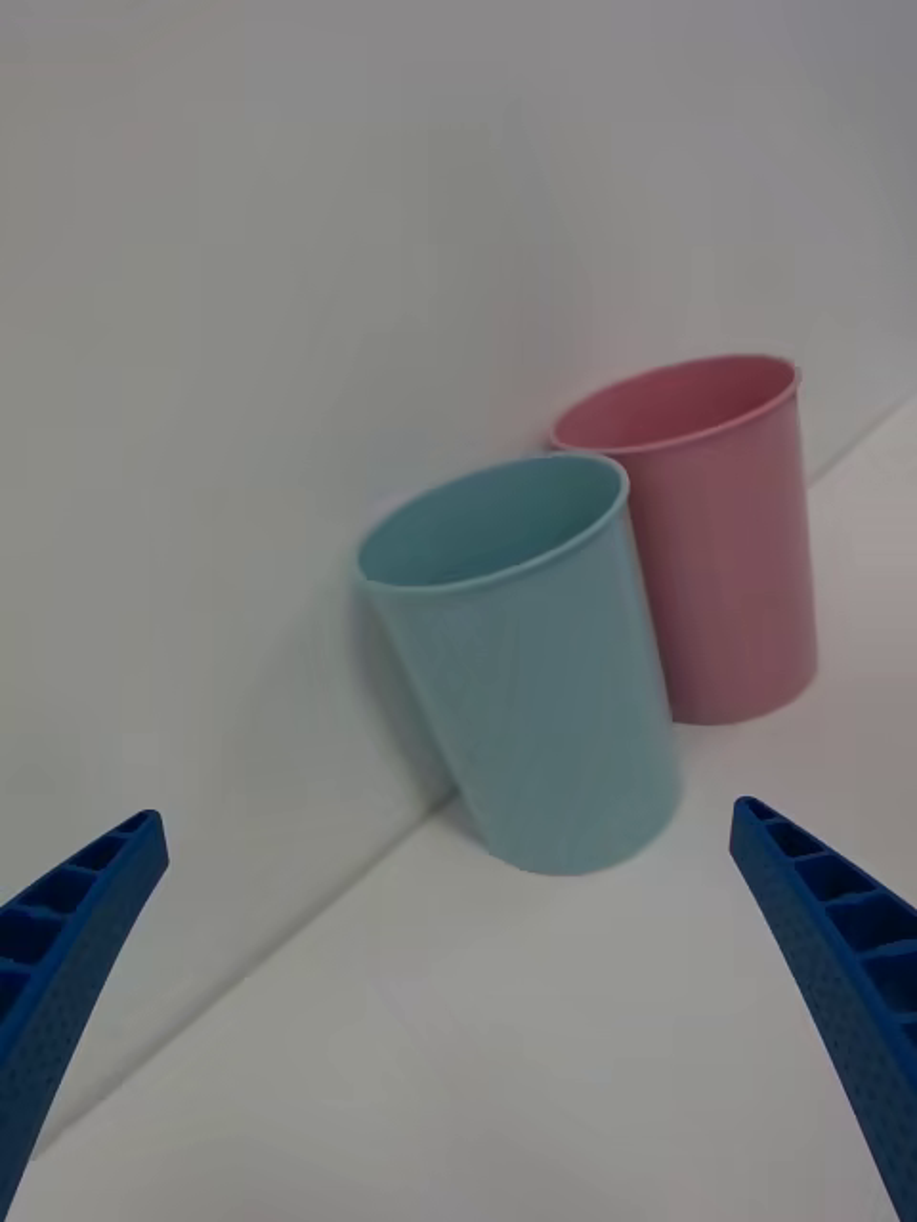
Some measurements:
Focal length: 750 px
1. For a 9.2 inches opening, is the light blue bin at (537, 669) narrow enough? (Y/N)
Y.
2. How long is the light blue bin at (537, 669) in reality in inches? Round it.
Approximately 11 inches.
